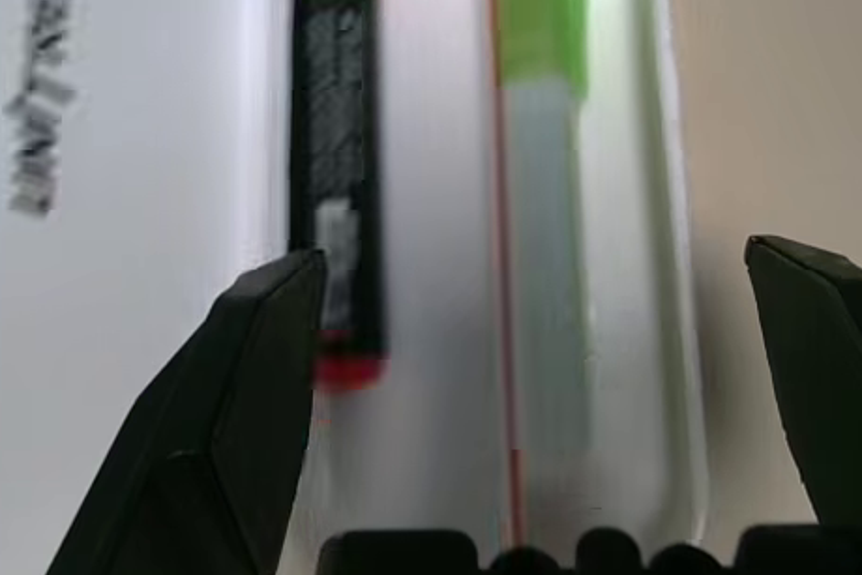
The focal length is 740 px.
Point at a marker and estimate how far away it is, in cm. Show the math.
Location: (334, 100)
Endpoints: (294, 129), (378, 127)
Size in pixels = √((378 − 294)² + (129 − 127)²) = 84 px
Physical size ≈ 1.9 cm
Depth = focal length × physical size / size in pixels = 740 × 1.9 / 84 = 16.7 cm
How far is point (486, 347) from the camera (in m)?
0.162
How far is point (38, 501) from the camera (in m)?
0.124
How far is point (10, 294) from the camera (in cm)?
12.6
